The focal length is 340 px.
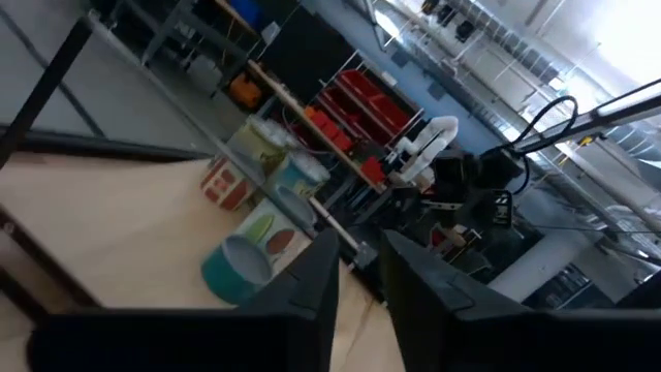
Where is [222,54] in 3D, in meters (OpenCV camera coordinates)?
(-1.291, -1.583, 3.906)

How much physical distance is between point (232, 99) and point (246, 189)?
392.0cm

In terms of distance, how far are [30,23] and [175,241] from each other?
3.162 m

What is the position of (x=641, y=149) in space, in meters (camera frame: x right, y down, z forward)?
(2.824, -0.365, 3.025)

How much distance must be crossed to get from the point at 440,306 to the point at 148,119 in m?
2.919

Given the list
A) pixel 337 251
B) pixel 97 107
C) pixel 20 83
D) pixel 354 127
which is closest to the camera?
pixel 337 251

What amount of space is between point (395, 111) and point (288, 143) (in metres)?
3.425

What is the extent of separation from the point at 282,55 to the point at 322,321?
3965 mm

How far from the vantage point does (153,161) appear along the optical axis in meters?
0.468

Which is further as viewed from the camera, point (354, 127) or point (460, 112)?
point (460, 112)

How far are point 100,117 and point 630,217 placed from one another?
16.487 feet

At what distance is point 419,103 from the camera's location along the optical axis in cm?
413.1

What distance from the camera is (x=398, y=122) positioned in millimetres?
3748

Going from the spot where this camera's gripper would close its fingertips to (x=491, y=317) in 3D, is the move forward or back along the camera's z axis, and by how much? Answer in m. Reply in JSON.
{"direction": "back", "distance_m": 0.055}

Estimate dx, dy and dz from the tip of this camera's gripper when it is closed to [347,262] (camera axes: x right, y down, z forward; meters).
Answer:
(0.024, 0.152, 0.667)

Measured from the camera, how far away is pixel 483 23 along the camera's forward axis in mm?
3398

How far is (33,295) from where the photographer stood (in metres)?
0.236

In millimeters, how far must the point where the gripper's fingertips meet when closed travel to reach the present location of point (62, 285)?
226

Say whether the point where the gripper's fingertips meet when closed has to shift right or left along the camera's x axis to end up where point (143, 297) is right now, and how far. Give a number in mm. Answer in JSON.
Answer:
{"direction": "left", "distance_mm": 152}

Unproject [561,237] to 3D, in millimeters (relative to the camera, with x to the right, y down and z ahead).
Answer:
(2719, 569, 3943)

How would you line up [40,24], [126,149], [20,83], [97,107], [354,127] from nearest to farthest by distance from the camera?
1. [126,149]
2. [20,83]
3. [97,107]
4. [40,24]
5. [354,127]

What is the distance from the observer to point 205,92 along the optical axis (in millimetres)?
3944

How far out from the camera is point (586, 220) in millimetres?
3902

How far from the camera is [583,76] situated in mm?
3102

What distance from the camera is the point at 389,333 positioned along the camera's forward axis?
2.113ft

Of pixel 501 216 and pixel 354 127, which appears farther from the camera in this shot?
pixel 354 127

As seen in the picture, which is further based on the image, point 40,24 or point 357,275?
point 40,24
